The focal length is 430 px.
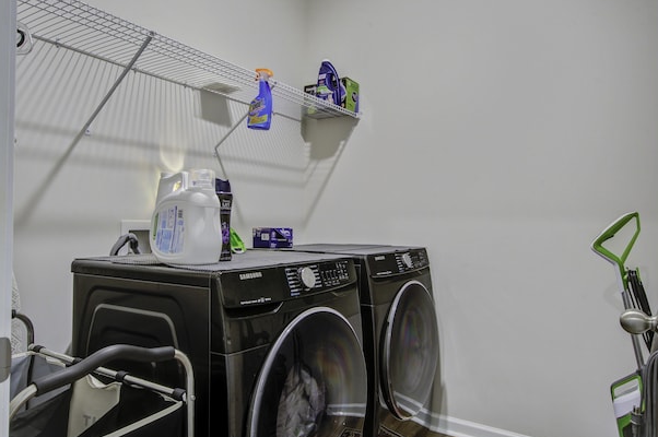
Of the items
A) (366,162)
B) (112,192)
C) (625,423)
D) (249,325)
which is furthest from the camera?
(366,162)

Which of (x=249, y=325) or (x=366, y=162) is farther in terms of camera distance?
(x=366, y=162)

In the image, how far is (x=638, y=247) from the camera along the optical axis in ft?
5.57

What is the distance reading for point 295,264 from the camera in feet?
4.20

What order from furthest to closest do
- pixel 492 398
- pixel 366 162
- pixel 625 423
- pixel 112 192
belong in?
1. pixel 366 162
2. pixel 492 398
3. pixel 112 192
4. pixel 625 423

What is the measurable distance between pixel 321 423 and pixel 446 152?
4.63ft

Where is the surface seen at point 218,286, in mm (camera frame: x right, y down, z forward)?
(-264, 163, 1035)

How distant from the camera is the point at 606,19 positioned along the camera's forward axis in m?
1.77

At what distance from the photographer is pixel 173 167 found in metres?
1.84

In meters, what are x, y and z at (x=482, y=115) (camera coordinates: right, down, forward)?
(0.74, -0.49, 2.06)

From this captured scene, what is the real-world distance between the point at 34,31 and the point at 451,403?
2296 millimetres

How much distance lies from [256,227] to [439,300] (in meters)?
1.01

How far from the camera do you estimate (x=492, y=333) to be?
6.65ft

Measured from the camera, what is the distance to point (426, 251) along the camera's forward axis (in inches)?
85.7

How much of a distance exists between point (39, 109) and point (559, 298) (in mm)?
2110

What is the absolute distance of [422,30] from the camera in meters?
2.22

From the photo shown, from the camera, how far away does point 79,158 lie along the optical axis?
1514mm

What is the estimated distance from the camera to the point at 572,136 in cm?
185

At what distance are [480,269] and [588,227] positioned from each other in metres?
0.49

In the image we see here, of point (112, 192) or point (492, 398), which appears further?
point (492, 398)

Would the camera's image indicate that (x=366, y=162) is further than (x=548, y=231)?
Yes

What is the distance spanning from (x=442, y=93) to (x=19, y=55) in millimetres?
1730

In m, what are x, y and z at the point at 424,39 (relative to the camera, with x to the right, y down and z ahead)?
(0.49, -0.92, 2.21)
